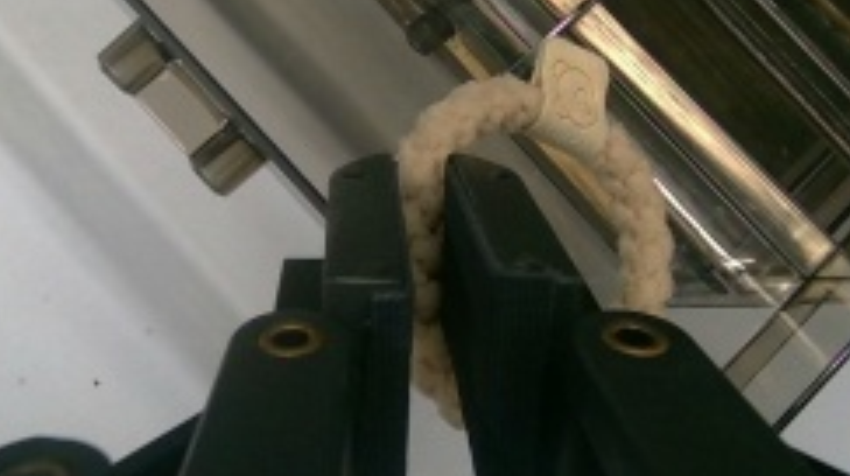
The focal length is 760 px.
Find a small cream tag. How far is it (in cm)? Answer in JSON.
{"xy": [571, 71], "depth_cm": 9.7}
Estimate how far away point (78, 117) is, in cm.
21.6
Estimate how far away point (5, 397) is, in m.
0.201
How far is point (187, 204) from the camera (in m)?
0.214
